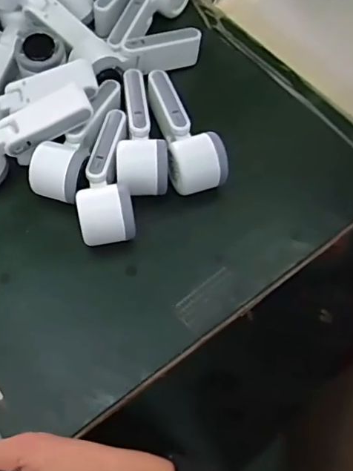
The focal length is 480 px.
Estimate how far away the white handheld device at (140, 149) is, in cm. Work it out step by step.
Edge pixels: (138, 70), (143, 196)
Physical span ≈ 14.3 cm
Span in the image = √((143 - 138)² + (196 - 70)²) = 126 px
Distance = focal length · physical span / span in the image = 480 · 14.3 / 126 = 54.5 cm
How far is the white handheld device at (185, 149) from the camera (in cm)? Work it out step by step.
Edge pixels: (161, 70), (196, 194)
Physical span ≈ 14.7 cm
Span in the image = √((196 - 161)² + (194 - 70)²) = 129 px
Distance = focal length · physical span / span in the image = 480 · 14.7 / 129 = 54.7 cm
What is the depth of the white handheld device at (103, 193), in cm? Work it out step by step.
Edge pixels: (107, 113), (117, 243)
Physical span ≈ 14.4 cm
Span in the image = √((117 - 107)² + (243 - 113)²) = 130 px
Distance = focal length · physical span / span in the image = 480 · 14.4 / 130 = 53.2 cm
